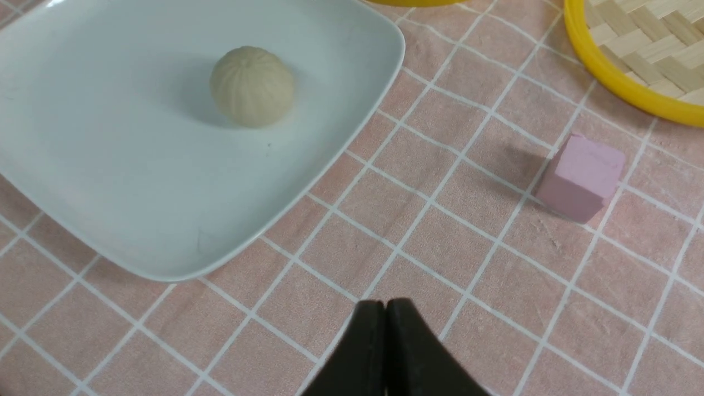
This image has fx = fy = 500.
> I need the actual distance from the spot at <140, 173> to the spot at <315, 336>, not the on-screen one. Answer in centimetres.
15 centimetres
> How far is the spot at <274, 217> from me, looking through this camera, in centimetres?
30 centimetres
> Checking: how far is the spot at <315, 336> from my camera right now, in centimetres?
28 centimetres
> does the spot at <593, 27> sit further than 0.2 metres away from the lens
Yes
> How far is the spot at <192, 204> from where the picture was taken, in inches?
13 inches
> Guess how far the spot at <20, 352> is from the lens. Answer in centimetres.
28 centimetres
